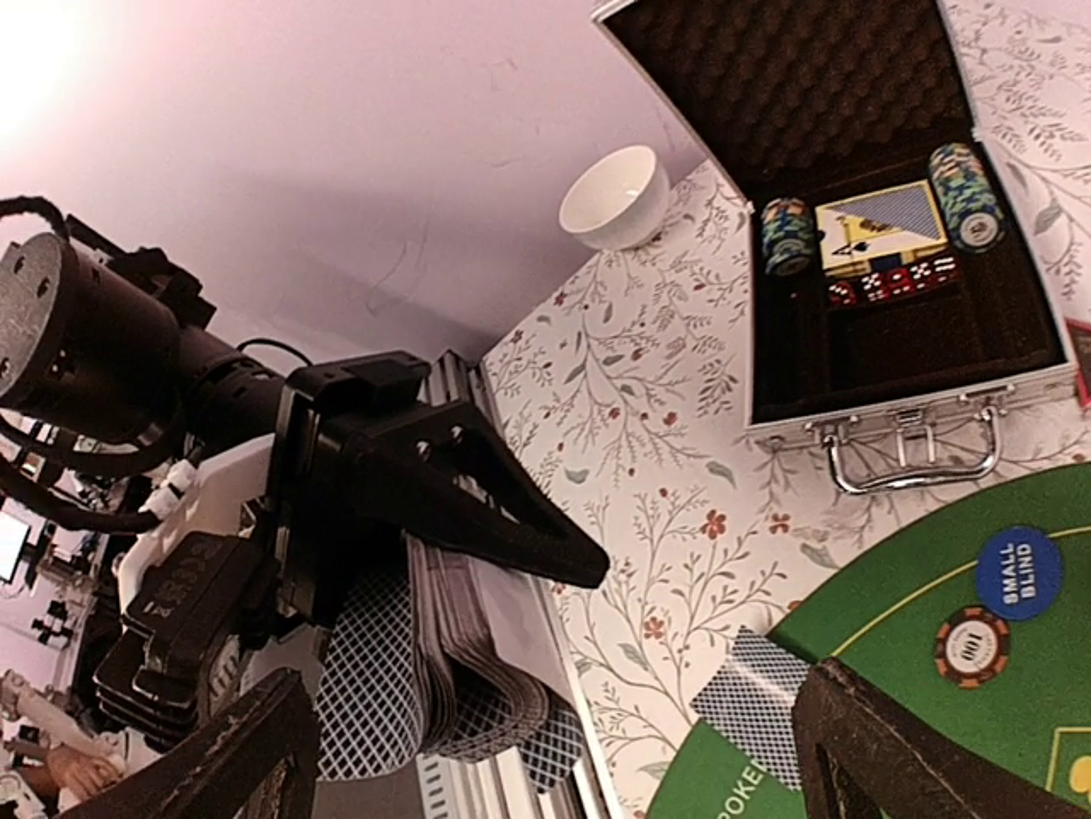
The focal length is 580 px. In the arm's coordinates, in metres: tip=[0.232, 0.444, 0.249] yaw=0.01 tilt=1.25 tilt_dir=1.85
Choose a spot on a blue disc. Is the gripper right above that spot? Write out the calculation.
Blue disc: pixel (1020, 567)
Going straight down, the gripper lands at: (855, 744)
Error right in the image ≈ 0.108 m
Error up in the image ≈ 0.056 m
Image right, in the arm's axes = (cos(yaw), sin(yaw)) = (cos(0.01), sin(0.01)) = (1.000, 0.010)
Image up, in the arm's axes = (-sin(yaw), cos(yaw)) = (-0.010, 1.000)
Move = error right × image right + error up × image up = 0.108 × (1.000, 0.010) + 0.056 × (-0.010, 1.000) = (0.107, 0.057) m
Goal = tip + move = (0.232, 0.444) + (0.107, 0.057) = (0.339, 0.501) m
Distance to move = √(0.107² + 0.057²) = 0.121 m
Lined up (within 0.02 m)? 0.121 ≥ 0.02, so no
